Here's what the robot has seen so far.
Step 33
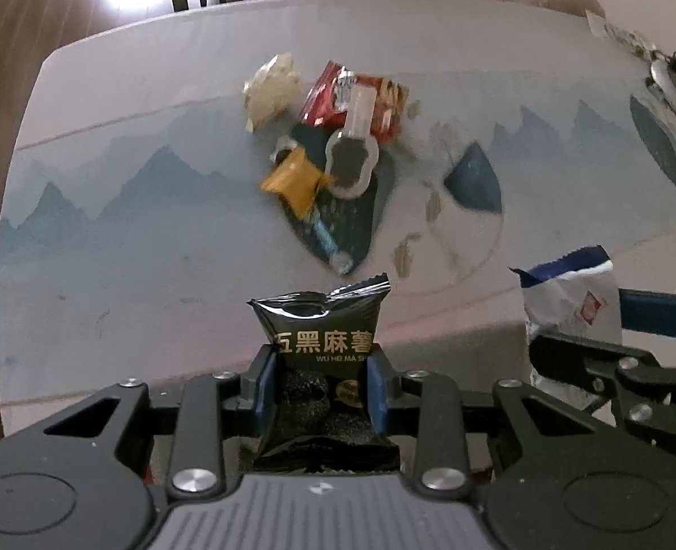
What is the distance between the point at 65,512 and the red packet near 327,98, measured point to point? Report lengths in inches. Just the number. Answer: 17.4
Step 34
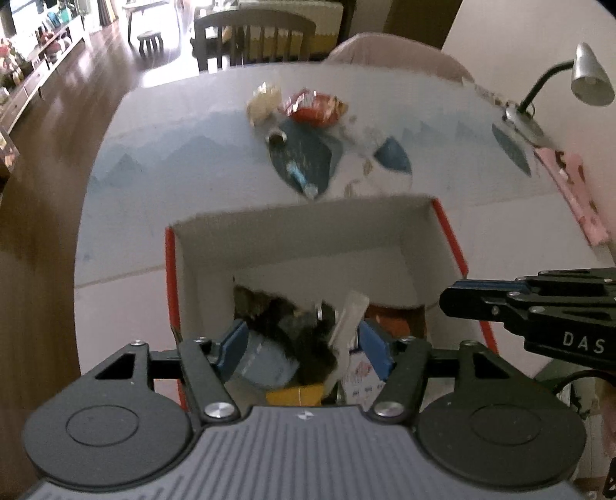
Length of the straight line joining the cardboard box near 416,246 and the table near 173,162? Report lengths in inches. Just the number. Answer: 14.7
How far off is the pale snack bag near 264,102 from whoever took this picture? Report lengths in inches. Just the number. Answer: 17.1
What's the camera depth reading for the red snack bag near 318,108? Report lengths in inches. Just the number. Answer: 17.8
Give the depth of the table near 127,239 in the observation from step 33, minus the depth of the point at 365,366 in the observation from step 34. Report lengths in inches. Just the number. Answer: 4.4
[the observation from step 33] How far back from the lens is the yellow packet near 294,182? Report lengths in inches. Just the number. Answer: 15.1
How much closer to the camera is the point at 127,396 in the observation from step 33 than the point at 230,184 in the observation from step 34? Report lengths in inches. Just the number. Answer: 12.1
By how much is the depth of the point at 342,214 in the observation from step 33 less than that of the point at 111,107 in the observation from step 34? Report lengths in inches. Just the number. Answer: 45.4
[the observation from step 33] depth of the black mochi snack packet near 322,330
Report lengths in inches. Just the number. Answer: 5.6
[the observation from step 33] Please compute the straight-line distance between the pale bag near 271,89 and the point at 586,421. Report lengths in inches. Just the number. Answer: 16.0
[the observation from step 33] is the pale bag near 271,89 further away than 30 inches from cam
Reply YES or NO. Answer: NO
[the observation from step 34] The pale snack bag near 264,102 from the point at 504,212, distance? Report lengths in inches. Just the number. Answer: 19.4
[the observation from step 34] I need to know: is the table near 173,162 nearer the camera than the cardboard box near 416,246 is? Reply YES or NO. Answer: NO
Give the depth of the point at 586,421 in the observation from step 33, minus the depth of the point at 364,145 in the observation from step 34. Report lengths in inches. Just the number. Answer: -15.5
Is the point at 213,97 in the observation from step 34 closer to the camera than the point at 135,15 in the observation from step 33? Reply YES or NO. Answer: YES
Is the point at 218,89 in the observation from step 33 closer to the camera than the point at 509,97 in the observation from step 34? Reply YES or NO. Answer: YES
